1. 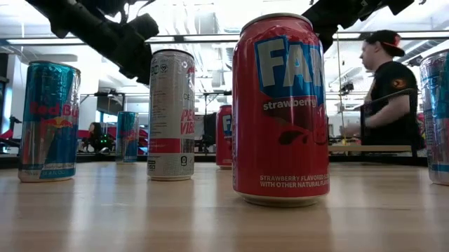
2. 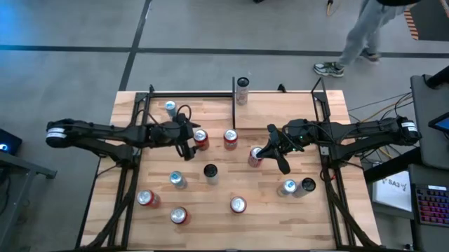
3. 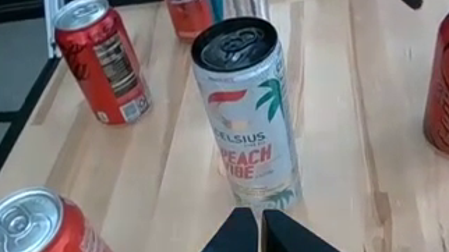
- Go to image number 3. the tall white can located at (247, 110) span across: 0.051 metres
